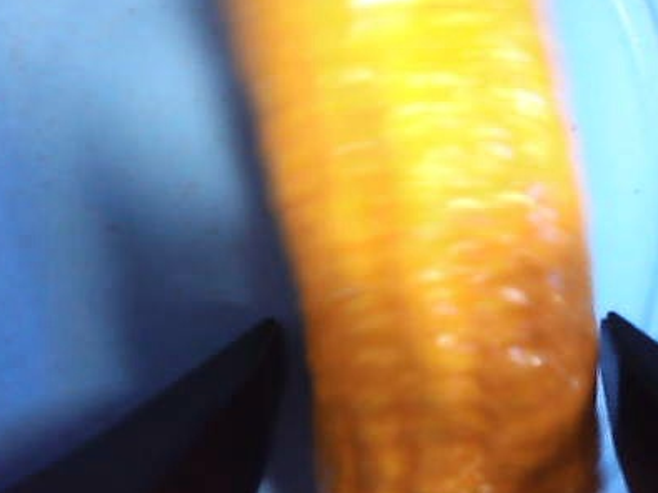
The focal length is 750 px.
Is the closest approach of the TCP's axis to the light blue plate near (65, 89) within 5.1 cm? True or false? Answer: false
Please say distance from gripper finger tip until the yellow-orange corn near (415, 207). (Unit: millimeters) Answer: 27 mm
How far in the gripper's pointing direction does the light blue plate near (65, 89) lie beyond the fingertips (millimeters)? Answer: 25 mm
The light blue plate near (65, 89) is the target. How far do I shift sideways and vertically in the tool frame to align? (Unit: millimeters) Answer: 68 mm left / 35 mm up
